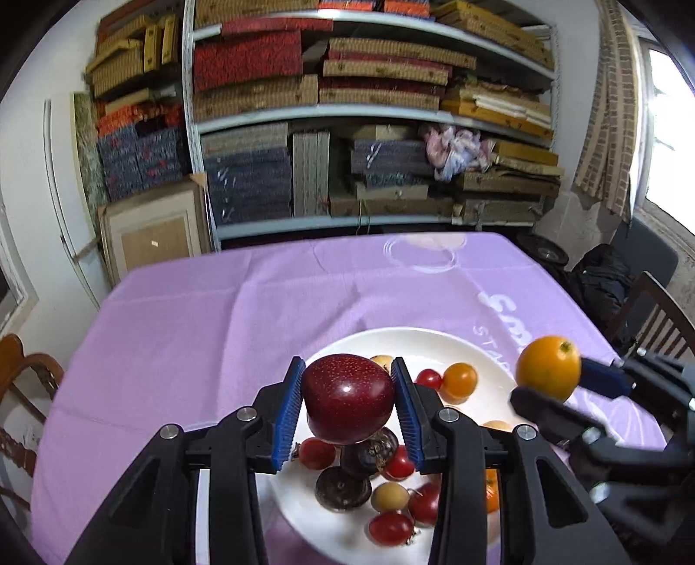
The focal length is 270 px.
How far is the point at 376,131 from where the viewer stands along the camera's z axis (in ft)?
3.348

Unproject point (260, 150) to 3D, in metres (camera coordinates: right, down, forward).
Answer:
(-0.384, -0.637, 0.990)

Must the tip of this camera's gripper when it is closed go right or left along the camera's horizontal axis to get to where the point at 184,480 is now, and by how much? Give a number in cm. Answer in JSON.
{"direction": "left", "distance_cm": 4.6}

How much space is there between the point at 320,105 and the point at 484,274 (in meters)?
0.939

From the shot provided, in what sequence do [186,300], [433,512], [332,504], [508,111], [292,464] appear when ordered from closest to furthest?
[433,512], [332,504], [292,464], [186,300], [508,111]

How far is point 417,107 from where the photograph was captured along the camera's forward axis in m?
0.927

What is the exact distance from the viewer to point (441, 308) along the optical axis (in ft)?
1.271

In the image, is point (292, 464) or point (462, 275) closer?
point (292, 464)

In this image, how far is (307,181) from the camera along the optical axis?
1.132 meters

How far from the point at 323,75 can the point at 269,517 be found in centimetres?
125.0

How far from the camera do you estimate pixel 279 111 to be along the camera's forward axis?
87.8 centimetres

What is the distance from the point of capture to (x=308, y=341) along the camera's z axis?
0.339 m

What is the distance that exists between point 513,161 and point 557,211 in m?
0.553

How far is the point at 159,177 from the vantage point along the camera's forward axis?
3.155 ft

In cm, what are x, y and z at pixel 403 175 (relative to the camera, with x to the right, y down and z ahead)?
(25.6, -56.6, 113.8)

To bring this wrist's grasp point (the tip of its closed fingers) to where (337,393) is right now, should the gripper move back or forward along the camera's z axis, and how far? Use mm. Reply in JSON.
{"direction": "back", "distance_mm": 36}

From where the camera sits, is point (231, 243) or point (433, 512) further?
point (231, 243)

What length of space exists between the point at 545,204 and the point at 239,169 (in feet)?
5.777

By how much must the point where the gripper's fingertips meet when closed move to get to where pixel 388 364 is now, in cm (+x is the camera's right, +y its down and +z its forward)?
(3.9, 3.1, 12.0)

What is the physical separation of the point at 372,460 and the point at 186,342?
30.1 cm

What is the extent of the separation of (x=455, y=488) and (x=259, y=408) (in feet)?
0.217

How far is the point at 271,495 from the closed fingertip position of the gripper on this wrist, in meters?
0.170

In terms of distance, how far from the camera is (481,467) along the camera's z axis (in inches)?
2.05

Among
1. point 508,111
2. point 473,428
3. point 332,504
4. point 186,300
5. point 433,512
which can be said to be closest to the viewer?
point 473,428

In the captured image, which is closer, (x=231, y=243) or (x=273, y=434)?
(x=273, y=434)

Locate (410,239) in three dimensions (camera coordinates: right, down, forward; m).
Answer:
(0.135, -0.126, 0.564)

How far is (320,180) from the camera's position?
1143 millimetres
